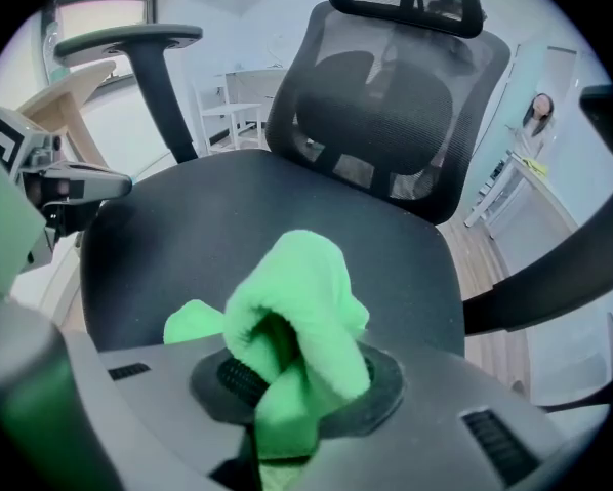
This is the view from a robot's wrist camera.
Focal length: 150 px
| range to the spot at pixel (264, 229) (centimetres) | 16.7 |
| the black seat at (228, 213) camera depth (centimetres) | 17.2 |
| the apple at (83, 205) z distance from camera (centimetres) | not in the image |
